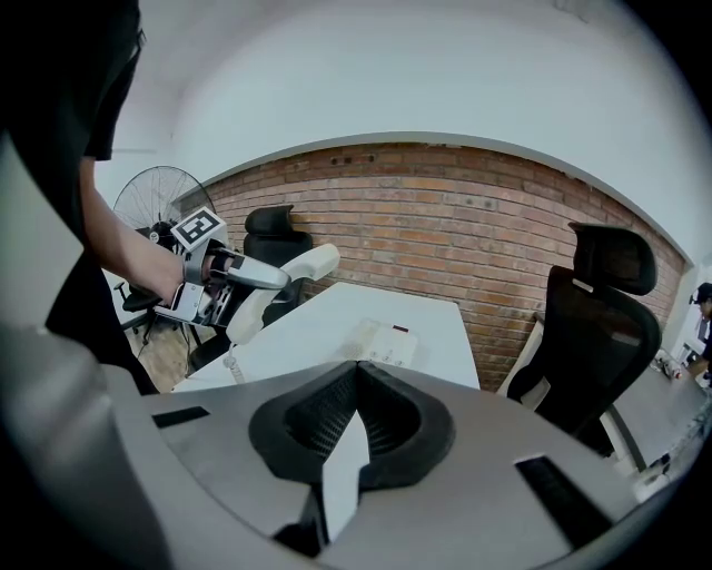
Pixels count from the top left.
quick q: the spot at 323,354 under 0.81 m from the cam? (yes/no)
Yes
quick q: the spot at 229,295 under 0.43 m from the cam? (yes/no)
Yes
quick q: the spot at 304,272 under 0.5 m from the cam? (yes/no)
Yes
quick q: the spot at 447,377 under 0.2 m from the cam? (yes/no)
No
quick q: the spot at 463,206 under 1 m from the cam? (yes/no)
Yes
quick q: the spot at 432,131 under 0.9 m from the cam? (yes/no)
Yes
